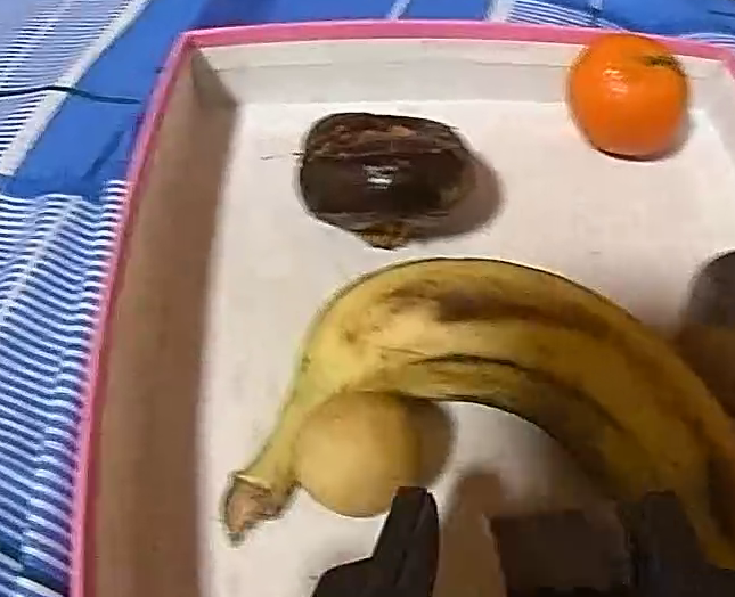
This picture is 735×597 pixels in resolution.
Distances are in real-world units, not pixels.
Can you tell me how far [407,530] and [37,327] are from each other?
12.3 centimetres

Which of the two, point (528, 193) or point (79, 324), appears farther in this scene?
point (528, 193)

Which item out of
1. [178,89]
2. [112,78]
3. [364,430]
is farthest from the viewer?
[112,78]

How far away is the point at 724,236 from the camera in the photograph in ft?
0.636

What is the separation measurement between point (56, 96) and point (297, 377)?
164 mm

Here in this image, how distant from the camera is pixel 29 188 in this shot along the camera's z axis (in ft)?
0.688

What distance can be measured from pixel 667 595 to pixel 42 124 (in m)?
0.240

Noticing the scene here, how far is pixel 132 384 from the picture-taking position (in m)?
0.147

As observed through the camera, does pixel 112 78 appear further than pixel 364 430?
Yes

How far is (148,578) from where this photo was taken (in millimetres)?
131

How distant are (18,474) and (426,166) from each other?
12.2 centimetres

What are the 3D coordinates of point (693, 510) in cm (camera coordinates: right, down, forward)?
(6.1, 4.1, 11.9)

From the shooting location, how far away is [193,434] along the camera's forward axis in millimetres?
156

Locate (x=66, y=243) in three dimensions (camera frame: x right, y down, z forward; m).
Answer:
(-0.090, -0.016, 0.193)

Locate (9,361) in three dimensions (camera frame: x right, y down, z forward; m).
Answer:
(-0.095, 0.015, 0.167)

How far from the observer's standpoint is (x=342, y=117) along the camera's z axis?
0.184 m

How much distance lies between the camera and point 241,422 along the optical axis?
0.517ft

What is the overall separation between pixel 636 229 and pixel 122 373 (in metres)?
0.146

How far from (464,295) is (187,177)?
9.3cm

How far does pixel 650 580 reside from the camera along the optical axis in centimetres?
8.4

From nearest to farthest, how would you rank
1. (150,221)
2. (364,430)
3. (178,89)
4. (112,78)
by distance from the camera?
(364,430) → (150,221) → (178,89) → (112,78)

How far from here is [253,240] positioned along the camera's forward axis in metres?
0.190
